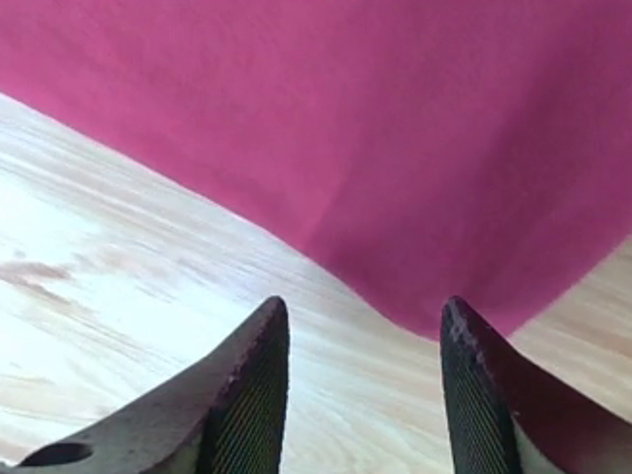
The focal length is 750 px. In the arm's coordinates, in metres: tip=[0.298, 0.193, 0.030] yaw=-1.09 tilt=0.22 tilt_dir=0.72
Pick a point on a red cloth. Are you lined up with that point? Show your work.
Red cloth: pixel (437, 12)
Where the gripper would land: (368, 270)
Error right in the image ≈ 0.012 m
Error up in the image ≈ 0.059 m
Image right, in the arm's axes = (cos(yaw), sin(yaw)) = (cos(-1.09), sin(-1.09)) = (0.462, -0.887)
Image up, in the arm's axes = (-sin(yaw), cos(yaw)) = (0.887, 0.462)
Move = error right × image right + error up × image up = 0.012 × (0.462, -0.887) + 0.059 × (0.887, 0.462) = (0.058, 0.017) m
Goal = tip + move = (0.298, 0.193) + (0.058, 0.017) = (0.356, 0.210) m
Distance to move = √(0.058² + 0.017²) = 0.060 m
Lined up (within 0.02 m)? 0.060 ≥ 0.02, so no
